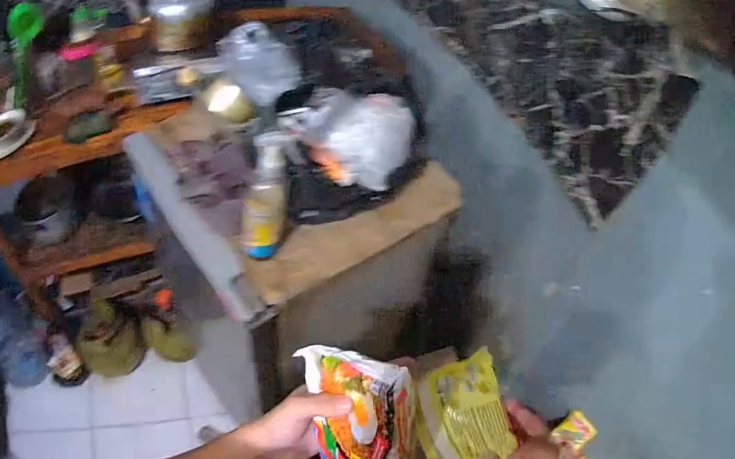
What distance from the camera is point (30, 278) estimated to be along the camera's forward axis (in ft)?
3.954

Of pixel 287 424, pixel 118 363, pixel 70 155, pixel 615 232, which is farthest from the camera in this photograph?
pixel 118 363

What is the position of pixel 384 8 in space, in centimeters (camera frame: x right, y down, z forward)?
(6.6, -86.8, 147.6)

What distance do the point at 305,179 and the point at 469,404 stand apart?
1.130ft

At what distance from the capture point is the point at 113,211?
4.053 feet

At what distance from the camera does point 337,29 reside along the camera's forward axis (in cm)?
150.0

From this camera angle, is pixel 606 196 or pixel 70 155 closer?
pixel 606 196

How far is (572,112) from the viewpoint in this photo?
79.0 centimetres

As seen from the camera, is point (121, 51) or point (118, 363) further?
point (118, 363)

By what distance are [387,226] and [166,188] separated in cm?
35.8

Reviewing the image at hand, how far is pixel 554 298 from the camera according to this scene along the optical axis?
0.863 m

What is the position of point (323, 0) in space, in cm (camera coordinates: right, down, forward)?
(-17.4, -93.7, 151.5)

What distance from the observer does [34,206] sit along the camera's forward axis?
113.2cm

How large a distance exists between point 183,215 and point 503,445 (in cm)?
53.3

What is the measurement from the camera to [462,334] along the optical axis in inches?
50.38

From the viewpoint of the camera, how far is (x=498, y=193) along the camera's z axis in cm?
104.2

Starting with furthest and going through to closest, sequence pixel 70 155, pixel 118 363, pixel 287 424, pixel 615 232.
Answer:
pixel 118 363 → pixel 70 155 → pixel 615 232 → pixel 287 424

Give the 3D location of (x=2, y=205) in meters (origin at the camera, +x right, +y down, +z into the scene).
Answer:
(-1.287, -0.119, 1.061)

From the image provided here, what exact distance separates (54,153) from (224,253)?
89.5cm

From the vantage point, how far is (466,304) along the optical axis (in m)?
1.239

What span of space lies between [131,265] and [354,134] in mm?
1097

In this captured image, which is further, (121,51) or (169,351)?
(169,351)

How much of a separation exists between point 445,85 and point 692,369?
3.394ft
